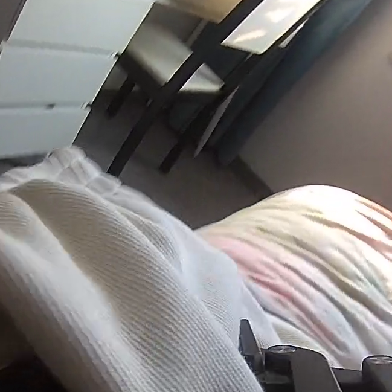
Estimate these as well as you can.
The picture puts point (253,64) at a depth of 1.53 metres.
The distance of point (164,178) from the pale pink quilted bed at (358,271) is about 1.27 metres.
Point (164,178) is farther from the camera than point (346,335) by 1.32 metres.
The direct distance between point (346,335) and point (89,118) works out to 1.49 metres.
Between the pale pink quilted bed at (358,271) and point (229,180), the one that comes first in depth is the pale pink quilted bed at (358,271).
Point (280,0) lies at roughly 1.19 metres from the camera.
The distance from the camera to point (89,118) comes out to 1.72 metres.
